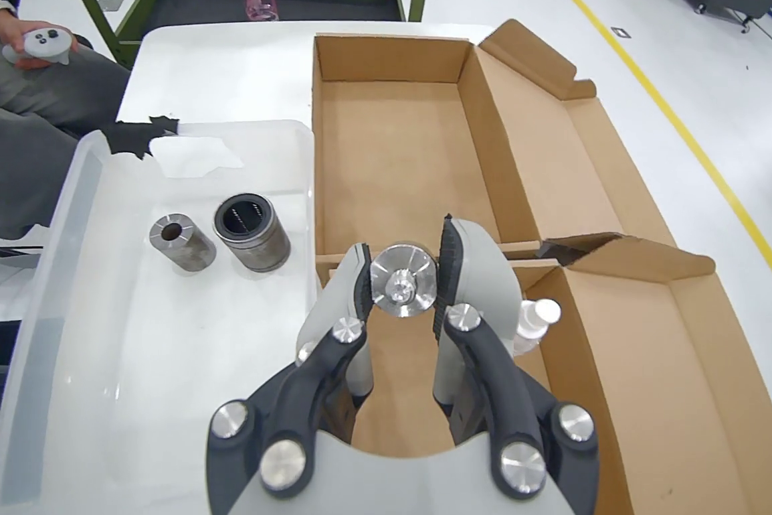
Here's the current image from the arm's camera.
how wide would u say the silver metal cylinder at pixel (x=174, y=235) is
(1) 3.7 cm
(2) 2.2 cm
1

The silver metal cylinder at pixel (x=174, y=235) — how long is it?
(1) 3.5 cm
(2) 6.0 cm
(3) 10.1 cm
2

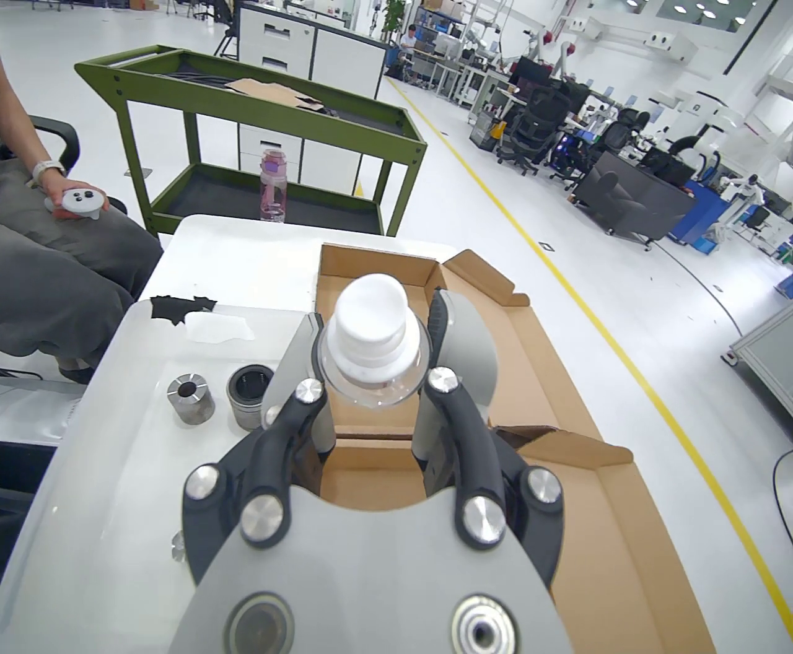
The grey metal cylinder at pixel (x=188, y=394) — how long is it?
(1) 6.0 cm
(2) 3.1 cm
1

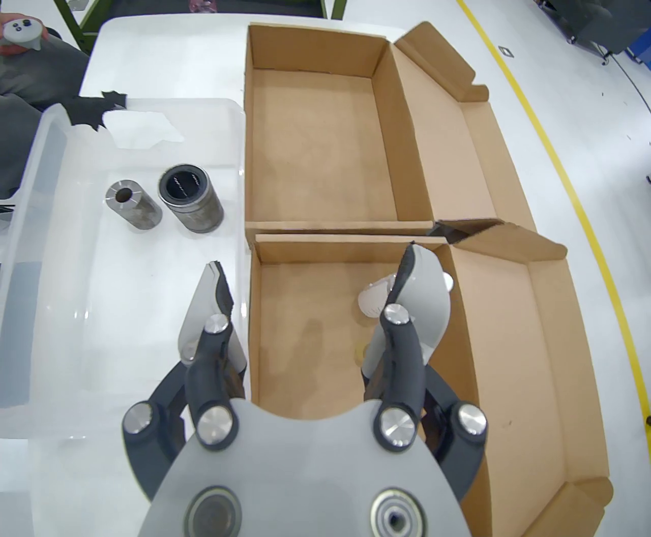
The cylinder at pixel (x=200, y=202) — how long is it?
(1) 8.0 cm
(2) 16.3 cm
1

